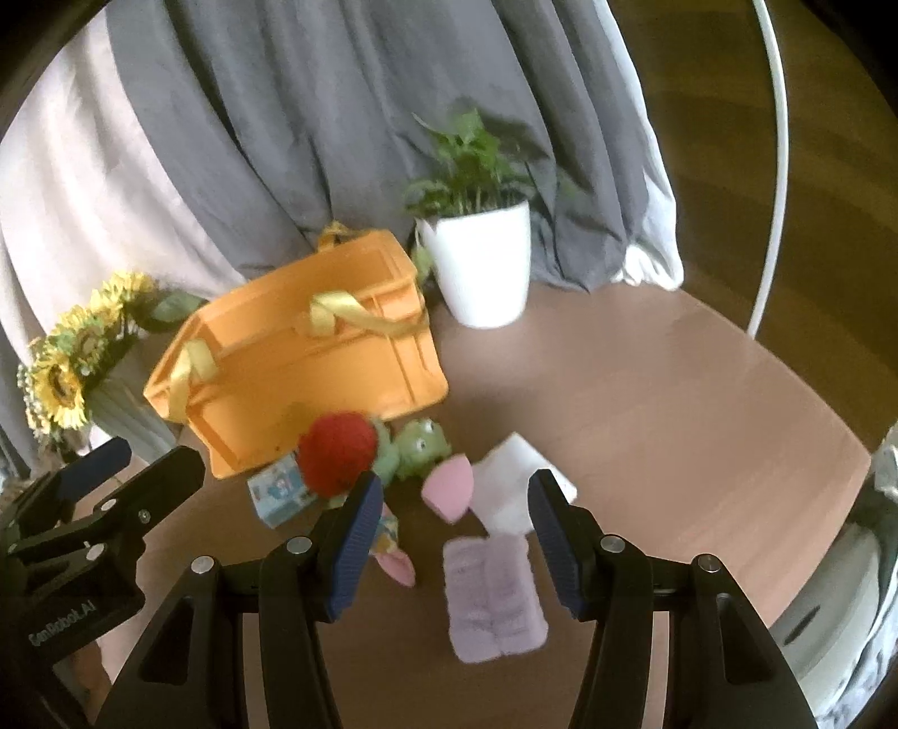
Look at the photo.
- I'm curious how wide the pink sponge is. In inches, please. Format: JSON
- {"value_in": 1.8}
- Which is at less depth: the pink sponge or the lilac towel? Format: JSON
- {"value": "lilac towel"}
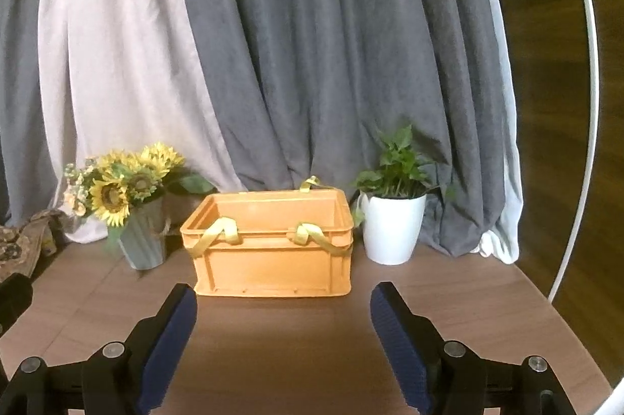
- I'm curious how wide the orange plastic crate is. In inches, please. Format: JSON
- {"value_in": 11.3}
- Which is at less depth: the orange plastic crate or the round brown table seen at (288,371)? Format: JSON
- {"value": "round brown table"}
